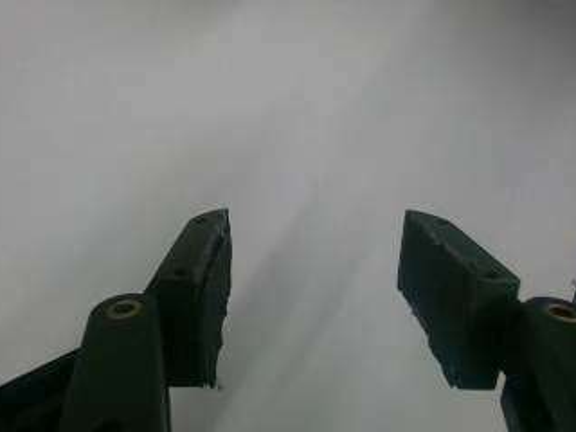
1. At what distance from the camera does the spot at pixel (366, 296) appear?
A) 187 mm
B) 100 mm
A
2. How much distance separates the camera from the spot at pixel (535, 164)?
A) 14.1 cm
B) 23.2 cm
B
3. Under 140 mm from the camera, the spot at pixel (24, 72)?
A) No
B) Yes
A
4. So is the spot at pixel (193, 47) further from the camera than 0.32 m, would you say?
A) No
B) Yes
A
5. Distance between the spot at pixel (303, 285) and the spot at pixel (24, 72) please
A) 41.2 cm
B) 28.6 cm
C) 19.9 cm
C
